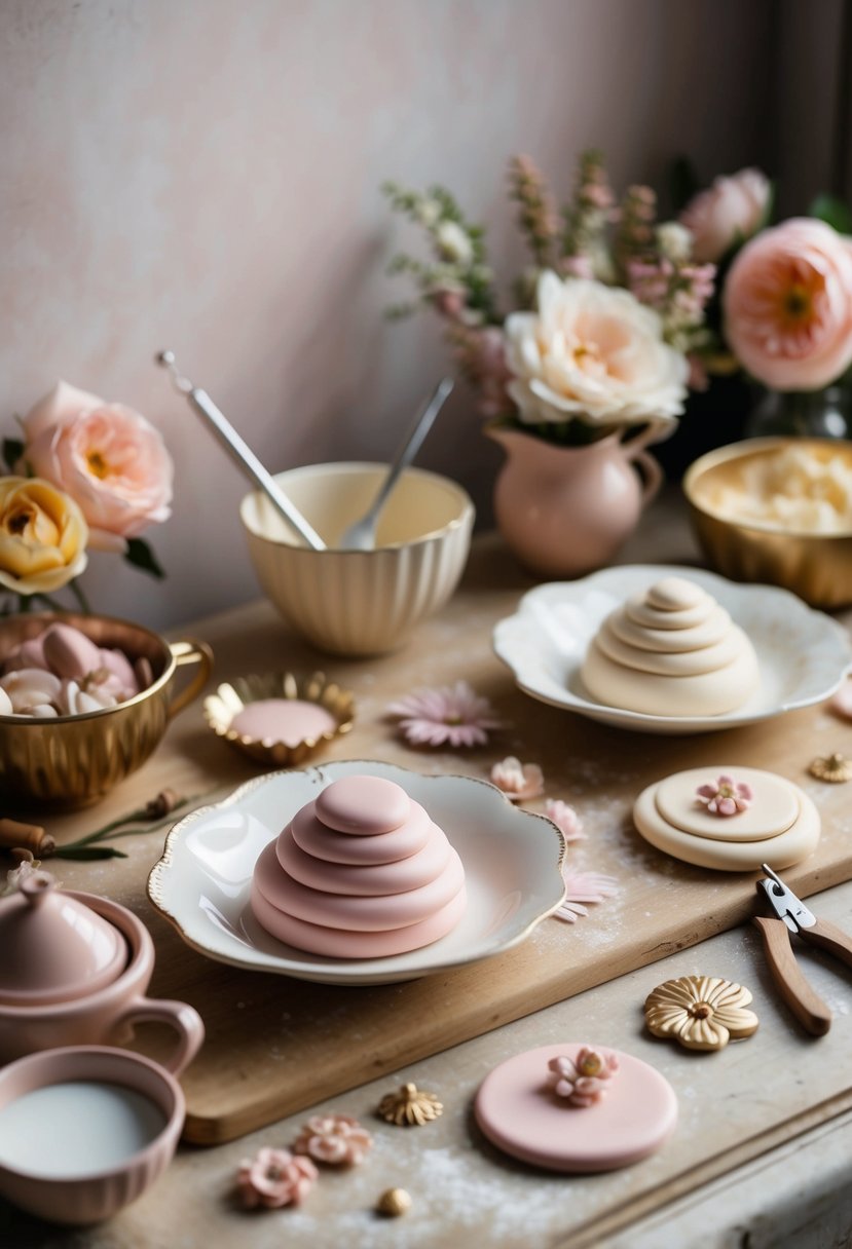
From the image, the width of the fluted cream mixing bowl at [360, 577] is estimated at 0.13m.
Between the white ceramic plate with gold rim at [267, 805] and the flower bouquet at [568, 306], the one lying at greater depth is the flower bouquet.
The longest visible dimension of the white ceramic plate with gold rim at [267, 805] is 0.20m.
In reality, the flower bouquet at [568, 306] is 0.24m wide.
